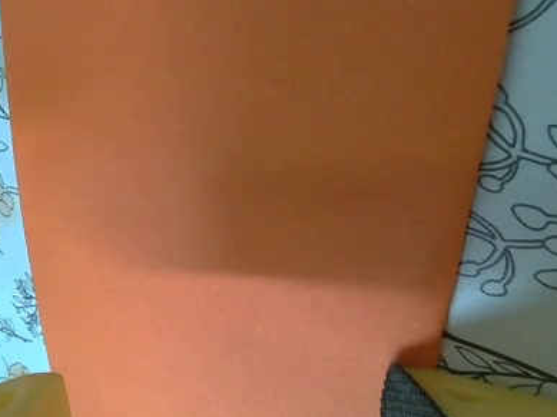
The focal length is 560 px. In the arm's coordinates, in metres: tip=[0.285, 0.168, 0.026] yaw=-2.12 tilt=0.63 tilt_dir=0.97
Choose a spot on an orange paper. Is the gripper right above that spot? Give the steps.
Orange paper: pixel (255, 27)
Spot straight below the gripper: (273, 348)
Offset right in the picture ~ -0.004 m
Offset up in the picture ~ 0.058 m
Picture right, in the arm's axes = (cos(yaw), sin(yaw)) = (cos(-2.12), sin(-2.12)) = (-0.522, -0.853)
Picture up, in the arm's axes = (-sin(yaw), cos(yaw)) = (0.853, -0.522)
Move = offset right * picture right + offset up * picture up = -0.004 * (-0.522, -0.853) + 0.058 * (0.853, -0.522) = (0.052, -0.027) m
Target = tip + move = (0.285, 0.168) + (0.052, -0.027) = (0.337, 0.141) m
Distance to move = sqrt(0.052**2 + (-0.027)**2) = 0.059 m
Lined up (within 0.02 m)? 0.059 >= 0.02, so no
